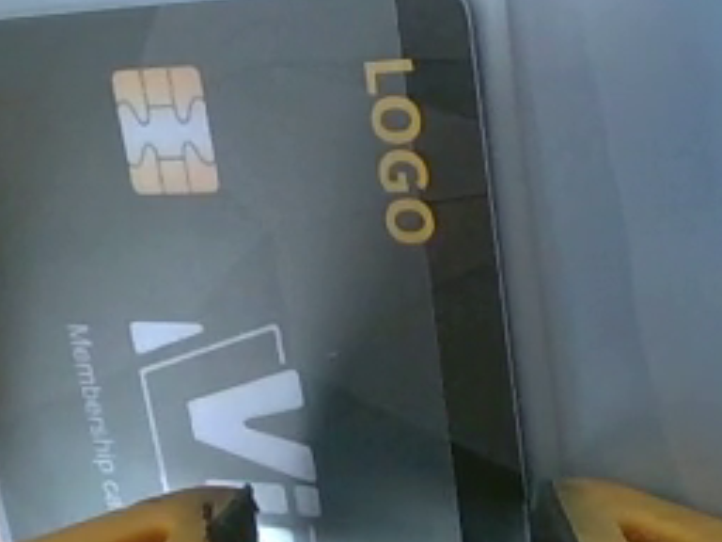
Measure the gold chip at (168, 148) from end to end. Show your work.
Real size ≈ 1.1 cm
Edge pixels: (153, 66), (177, 196)
Apparent size = √((177 - 153)² + (196 - 66)²) = 132 px
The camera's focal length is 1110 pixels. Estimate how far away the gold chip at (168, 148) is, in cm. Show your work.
Distance from the camera = focal length × real size / apparent size = 1110 × 1.1 / 132 = 9.2 cm
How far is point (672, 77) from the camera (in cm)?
7.4
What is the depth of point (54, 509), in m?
0.109
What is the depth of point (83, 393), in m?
0.103
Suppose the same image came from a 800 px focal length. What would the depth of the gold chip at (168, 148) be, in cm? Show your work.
Distance from the camera = focal length × real size / apparent size = 800 × 1.1 / 132 = 6.7 cm
